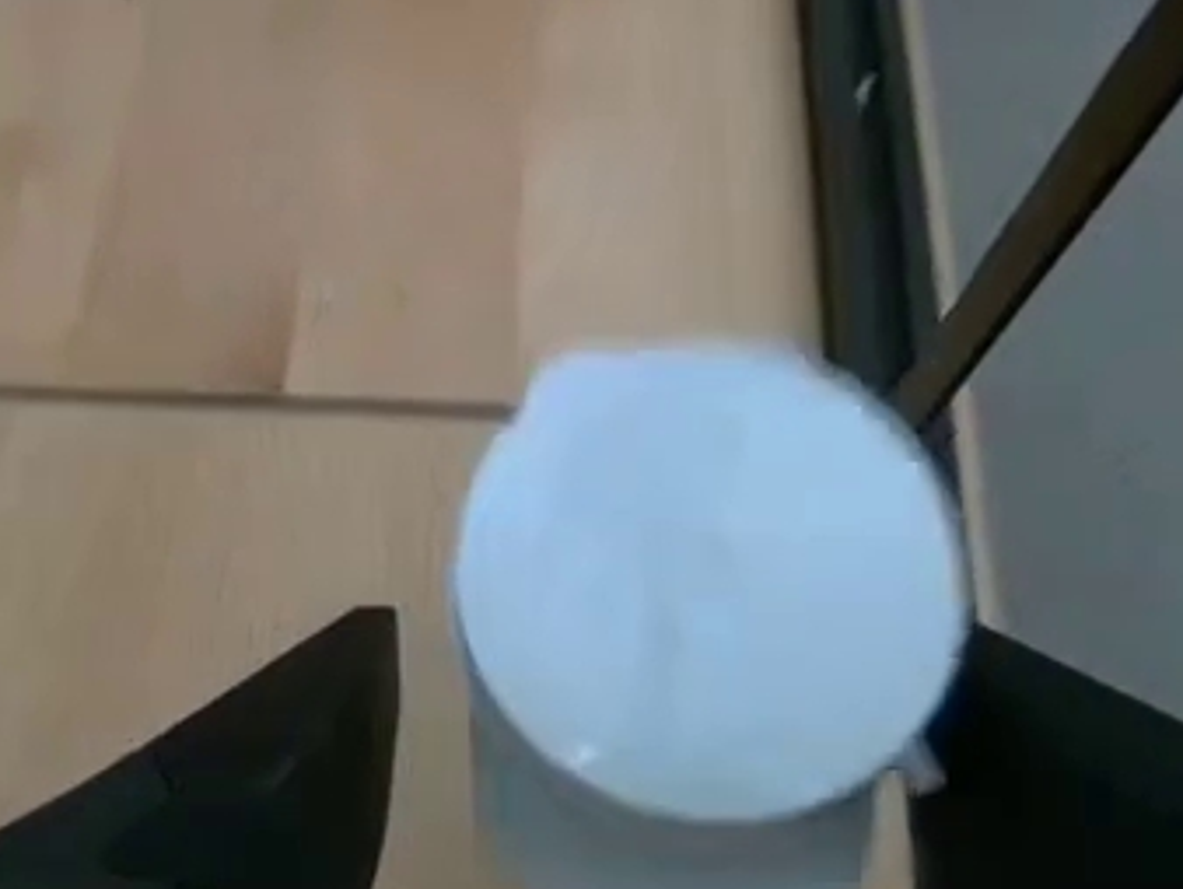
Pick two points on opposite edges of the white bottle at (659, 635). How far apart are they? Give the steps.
Physical span ≈ 3.6 cm
Endpoints: (460, 635), (967, 635)
Apparent span = 967 − 460 = 507 px
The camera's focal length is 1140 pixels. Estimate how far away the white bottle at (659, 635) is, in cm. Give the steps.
Depth = focal length × physical span ÷ apparent span = 1140 × 3.6 ÷ 507 = 8.1 cm
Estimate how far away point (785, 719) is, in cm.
7.8
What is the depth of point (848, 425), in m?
0.088
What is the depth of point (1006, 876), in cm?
8.4
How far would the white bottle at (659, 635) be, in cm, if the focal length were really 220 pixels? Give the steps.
Depth = focal length × physical span ÷ apparent span = 220 × 3.6 ÷ 507 = 1.6 cm
